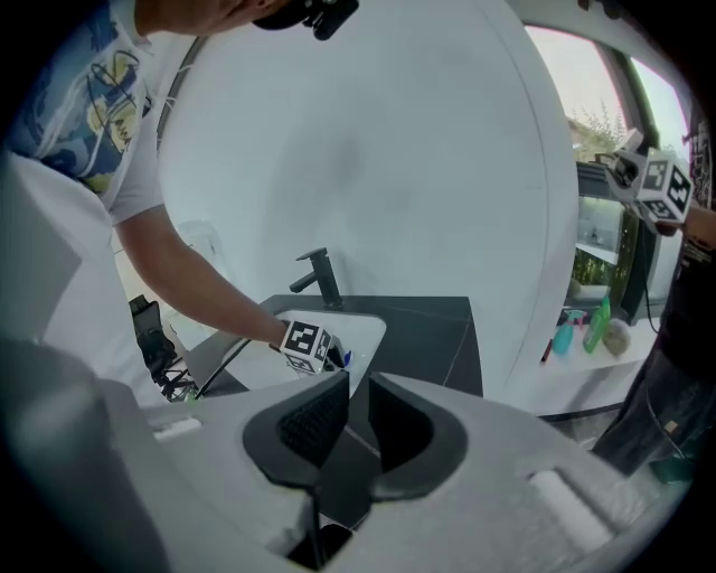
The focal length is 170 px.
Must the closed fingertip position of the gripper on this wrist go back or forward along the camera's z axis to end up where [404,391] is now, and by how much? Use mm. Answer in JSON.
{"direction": "back", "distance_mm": 30}

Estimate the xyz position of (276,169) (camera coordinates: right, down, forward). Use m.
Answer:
(-0.285, -0.403, 0.479)

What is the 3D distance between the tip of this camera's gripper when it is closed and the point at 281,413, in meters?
0.057

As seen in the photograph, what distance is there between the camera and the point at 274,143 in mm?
439

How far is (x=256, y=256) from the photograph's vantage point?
2.292ft

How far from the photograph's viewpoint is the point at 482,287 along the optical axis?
15.16 inches

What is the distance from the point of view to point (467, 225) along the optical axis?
34.8cm

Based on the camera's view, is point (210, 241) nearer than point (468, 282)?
No

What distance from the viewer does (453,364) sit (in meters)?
0.241

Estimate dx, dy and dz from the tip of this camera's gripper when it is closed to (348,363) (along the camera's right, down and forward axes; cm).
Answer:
(-2.5, 16.0, 34.4)

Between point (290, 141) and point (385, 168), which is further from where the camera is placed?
point (290, 141)

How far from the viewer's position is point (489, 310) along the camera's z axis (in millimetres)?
397

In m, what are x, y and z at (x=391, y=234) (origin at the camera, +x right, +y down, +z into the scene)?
(0.083, -0.140, 0.436)

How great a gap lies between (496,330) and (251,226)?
0.975 meters

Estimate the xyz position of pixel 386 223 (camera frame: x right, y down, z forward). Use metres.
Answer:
(0.070, -0.168, 0.429)

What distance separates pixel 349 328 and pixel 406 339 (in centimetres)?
19.2

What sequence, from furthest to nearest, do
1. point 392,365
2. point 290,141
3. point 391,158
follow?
point 290,141, point 391,158, point 392,365

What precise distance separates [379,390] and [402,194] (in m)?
0.422

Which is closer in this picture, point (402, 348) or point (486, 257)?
point (402, 348)

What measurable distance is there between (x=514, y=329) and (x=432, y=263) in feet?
1.039

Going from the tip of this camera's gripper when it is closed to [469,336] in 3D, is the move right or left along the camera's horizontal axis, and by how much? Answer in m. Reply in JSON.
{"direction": "right", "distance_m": 0.216}

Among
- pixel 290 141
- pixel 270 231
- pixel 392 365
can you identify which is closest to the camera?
pixel 392 365

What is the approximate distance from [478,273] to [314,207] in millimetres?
501

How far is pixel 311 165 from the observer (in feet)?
1.423

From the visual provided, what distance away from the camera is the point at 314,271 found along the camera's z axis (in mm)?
477

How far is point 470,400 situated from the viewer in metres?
0.062

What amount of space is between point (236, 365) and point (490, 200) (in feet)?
2.446
